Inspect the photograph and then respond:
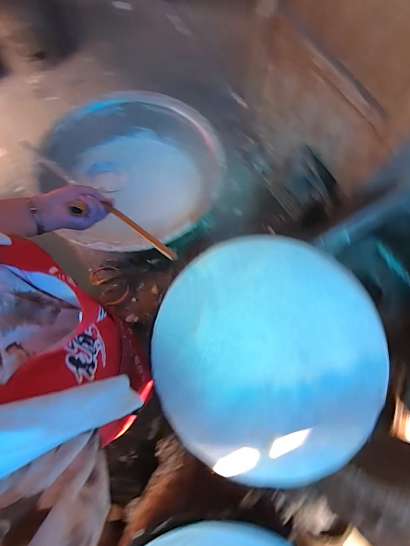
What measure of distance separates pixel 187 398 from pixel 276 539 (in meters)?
0.233

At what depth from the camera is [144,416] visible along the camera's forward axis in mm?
1220

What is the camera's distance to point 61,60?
74.83 inches

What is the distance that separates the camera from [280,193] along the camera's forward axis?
1.452 m

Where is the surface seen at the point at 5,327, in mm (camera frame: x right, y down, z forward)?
(-165, 45, 253)

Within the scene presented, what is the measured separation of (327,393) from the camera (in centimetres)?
46.6

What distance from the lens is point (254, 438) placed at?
18.21 inches

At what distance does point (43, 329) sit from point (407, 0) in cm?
114.9

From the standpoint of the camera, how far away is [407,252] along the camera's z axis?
901 millimetres

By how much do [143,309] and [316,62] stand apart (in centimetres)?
101.4

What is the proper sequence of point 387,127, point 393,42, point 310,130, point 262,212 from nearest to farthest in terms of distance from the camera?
point 393,42
point 387,127
point 310,130
point 262,212

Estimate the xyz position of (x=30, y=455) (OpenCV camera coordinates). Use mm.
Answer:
(-129, 135, 225)

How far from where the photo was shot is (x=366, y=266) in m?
0.920

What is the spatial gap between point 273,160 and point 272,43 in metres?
0.464

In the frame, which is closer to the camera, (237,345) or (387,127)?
(237,345)

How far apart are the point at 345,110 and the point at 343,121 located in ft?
0.130

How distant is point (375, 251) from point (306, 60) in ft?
2.353

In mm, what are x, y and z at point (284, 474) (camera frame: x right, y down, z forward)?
(116, 294, 447)

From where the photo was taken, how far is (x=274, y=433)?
461 millimetres

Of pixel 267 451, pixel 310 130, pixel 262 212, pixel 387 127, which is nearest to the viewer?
pixel 267 451

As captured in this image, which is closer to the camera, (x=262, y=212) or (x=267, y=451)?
(x=267, y=451)

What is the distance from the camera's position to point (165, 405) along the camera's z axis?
0.488 metres

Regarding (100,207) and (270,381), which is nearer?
(270,381)
